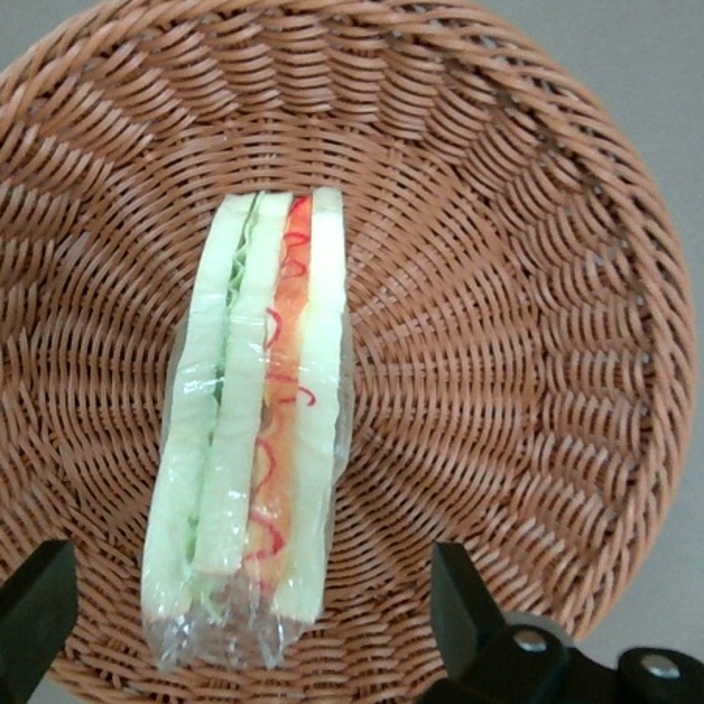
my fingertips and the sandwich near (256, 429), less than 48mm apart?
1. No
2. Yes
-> 2. Yes
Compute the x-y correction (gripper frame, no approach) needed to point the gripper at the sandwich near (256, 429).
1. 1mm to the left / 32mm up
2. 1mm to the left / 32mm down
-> 1. 1mm to the left / 32mm up
